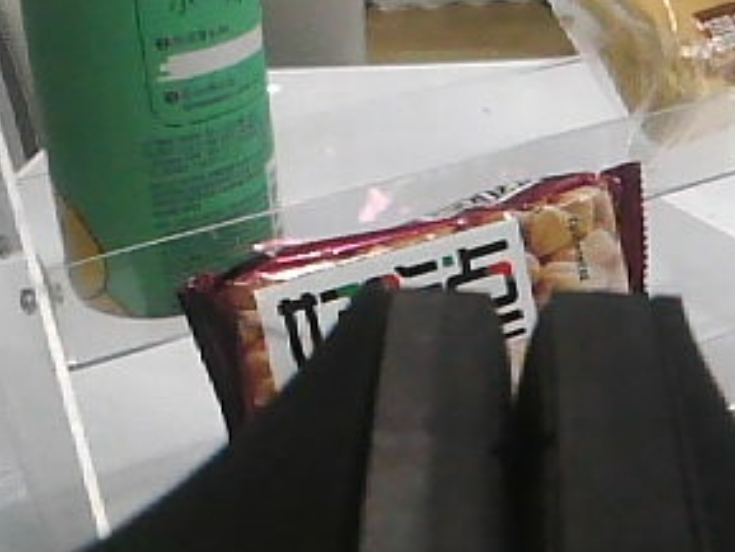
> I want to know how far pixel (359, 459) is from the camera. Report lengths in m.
0.090 meters
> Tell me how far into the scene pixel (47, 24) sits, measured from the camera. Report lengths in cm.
34.7 centimeters
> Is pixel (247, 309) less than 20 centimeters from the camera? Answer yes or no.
No
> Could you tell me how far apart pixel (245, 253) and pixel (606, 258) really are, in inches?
4.3 inches
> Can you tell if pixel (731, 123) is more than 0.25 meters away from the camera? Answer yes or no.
Yes
